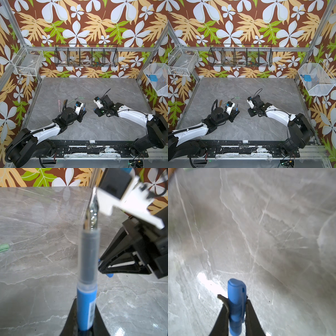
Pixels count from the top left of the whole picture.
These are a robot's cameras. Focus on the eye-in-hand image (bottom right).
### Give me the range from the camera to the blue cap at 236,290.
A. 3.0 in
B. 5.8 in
A

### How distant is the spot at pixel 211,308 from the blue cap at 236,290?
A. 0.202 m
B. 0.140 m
B

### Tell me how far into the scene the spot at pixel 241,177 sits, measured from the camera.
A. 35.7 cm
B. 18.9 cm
B

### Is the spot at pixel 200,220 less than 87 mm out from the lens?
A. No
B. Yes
A

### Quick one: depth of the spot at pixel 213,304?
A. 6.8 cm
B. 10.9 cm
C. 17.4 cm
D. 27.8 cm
C

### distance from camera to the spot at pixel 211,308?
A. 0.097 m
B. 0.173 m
B

